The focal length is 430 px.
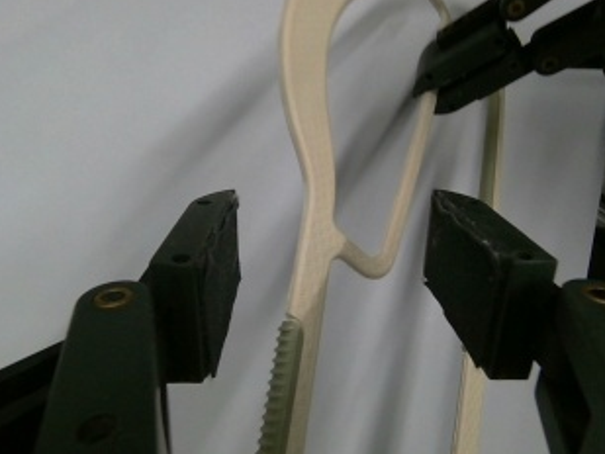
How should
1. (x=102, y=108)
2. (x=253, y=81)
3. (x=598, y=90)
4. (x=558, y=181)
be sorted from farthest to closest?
(x=598, y=90) > (x=558, y=181) > (x=253, y=81) > (x=102, y=108)

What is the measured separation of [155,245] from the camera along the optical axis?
0.584ft

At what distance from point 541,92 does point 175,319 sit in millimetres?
318

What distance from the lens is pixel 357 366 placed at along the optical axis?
177mm

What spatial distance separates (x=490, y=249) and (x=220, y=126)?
0.536 feet

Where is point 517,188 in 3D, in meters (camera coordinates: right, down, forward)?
(0.129, -0.023, 0.252)

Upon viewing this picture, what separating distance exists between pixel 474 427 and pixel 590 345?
5.37 inches

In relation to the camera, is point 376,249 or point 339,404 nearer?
point 339,404

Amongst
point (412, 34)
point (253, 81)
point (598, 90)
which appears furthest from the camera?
point (598, 90)

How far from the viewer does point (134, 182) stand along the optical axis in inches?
7.40

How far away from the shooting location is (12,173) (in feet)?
0.577

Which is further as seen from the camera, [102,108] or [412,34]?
[412,34]

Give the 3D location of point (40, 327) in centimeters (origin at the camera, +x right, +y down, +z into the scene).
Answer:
(-9.5, 3.6, 15.3)

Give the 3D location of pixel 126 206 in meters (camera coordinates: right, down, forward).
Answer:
(-0.075, -0.009, 0.182)

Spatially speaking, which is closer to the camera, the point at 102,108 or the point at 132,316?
the point at 132,316

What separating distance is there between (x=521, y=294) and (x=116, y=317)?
71 mm

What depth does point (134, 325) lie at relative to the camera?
6.6cm

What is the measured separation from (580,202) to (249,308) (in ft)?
0.718

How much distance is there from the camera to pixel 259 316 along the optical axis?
0.176 metres

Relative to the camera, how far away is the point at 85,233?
0.566 ft

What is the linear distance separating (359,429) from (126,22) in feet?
0.760

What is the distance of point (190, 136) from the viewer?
0.207 metres

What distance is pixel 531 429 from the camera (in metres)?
0.184
